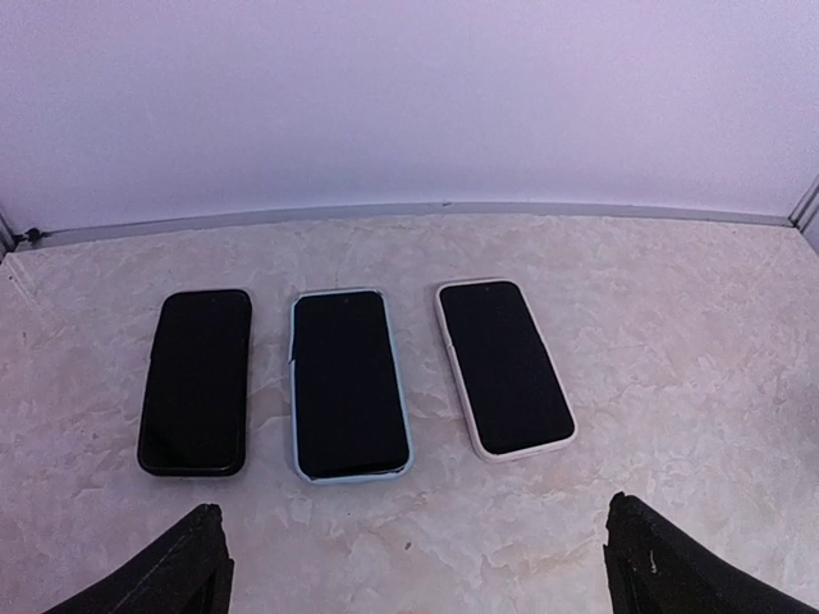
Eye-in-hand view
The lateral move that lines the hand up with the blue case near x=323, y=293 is 2.7 inches left.
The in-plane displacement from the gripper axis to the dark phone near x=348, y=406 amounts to 1.6 inches left and 3.9 inches down.
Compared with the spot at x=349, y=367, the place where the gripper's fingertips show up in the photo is lower.
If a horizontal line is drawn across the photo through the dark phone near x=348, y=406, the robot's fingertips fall below it.
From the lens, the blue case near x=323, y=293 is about 13.8 inches away.
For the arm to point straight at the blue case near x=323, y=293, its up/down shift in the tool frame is 2.3 inches down.
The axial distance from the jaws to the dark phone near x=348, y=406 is 6.8 inches.
